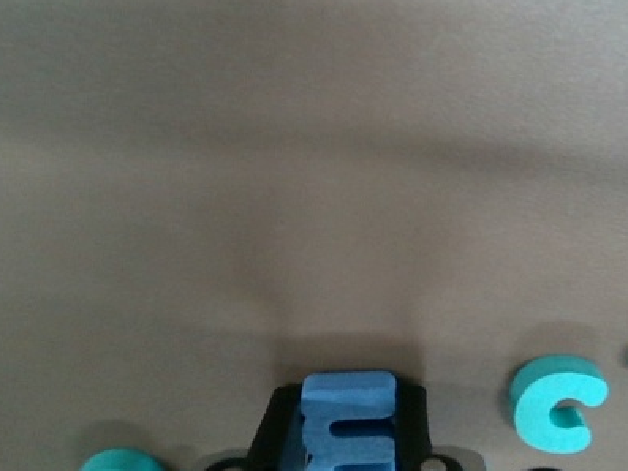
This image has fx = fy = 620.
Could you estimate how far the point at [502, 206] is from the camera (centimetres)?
It's roughly 13.6 cm from the lens.
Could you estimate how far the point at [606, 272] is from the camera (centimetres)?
It's roughly 14.0 cm from the lens.
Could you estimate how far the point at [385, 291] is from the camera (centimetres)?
It's roughly 14.8 cm from the lens.
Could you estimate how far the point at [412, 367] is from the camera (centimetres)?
It's roughly 15.6 cm from the lens.
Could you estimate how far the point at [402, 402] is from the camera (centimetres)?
It's roughly 15.1 cm from the lens.
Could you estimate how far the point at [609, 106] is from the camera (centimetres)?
It's roughly 12.5 cm from the lens.
